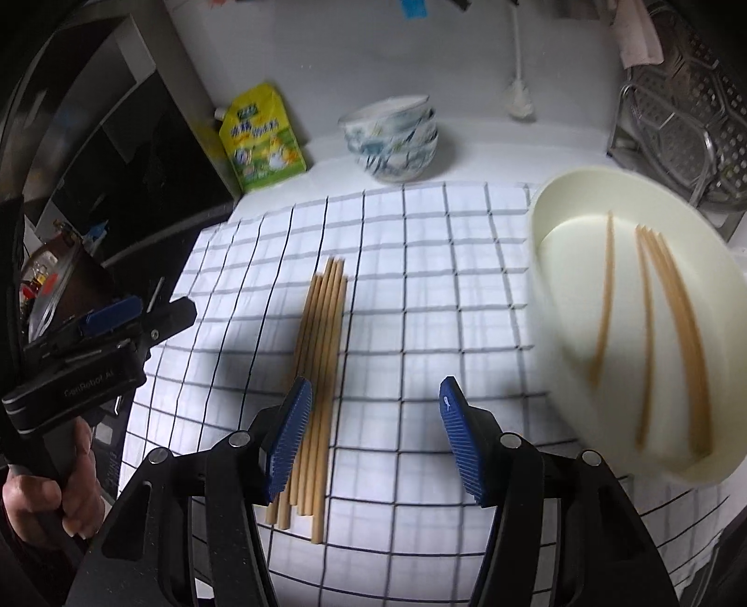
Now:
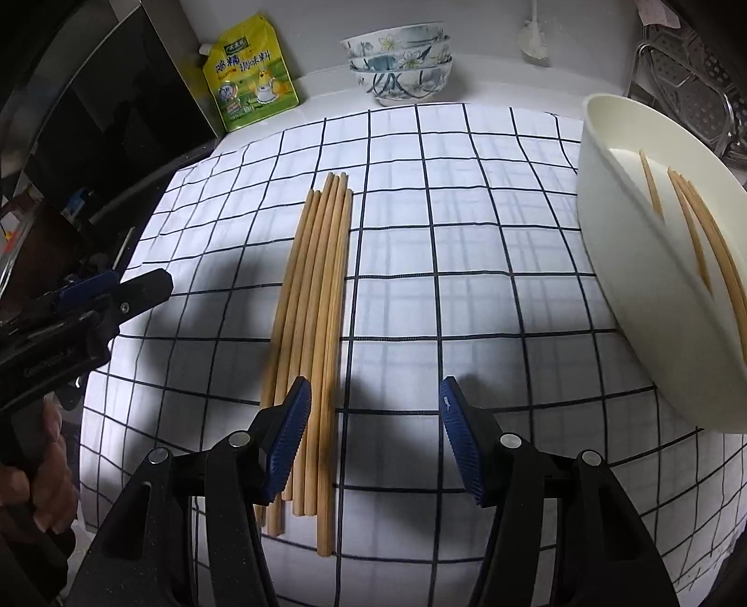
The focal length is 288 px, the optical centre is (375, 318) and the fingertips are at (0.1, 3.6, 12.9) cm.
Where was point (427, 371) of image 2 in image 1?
[391, 423]
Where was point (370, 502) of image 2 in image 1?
[351, 511]
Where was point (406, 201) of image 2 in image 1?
[388, 287]
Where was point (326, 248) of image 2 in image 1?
[325, 327]
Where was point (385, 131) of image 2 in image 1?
[376, 215]
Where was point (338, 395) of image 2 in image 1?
[330, 435]
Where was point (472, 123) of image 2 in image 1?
[450, 205]
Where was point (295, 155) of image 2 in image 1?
[302, 233]
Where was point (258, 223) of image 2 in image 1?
[274, 298]
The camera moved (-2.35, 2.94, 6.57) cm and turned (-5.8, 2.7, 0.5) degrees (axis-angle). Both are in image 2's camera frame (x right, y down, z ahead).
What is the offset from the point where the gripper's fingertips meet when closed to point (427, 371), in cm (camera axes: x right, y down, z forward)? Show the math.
In image 1: (391, 423)
Lens distortion: small
With the camera's turn undone = (391, 423) rotated by (5.8, -2.7, -0.5) degrees = (378, 391)
Disparity in x = 378 - 427 = -49 px
Pixels from centre = 378 - 375 = 3 px
Depth = (focal length × move right - pixels from centre × move ahead) / disparity = (288 × (-2.35) - 3 × 6.57) / (-49) = (-676.8 - 19.71) / (-49) = -696.51 / (-49) = 14.2 cm
Right of the camera ≈ 2.7 cm
Down from the camera ≈ 2.7 cm
From the fingertips = (right, down, depth) - fingertips = (2.7, 2.7, 14.2) - (0.1, 3.6, 12.9) = (2.6, -0.9, 1.3) cm
Between the fingers? maybe
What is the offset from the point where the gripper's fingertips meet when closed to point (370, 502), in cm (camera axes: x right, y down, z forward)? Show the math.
In image 1: (351, 511)
Lens distortion: too large to triangulate
Estimated depth ≈ 11.7 cm
Right of the camera ≈ -0.2 cm
Down from the camera ≈ 8.8 cm
From the fingertips = (right, down, depth) - fingertips = (-0.2, 8.8, 11.7) - (0.1, 3.6, 12.9) = (-0.3, 5.2, -1.2) cm
Between the fingers? no
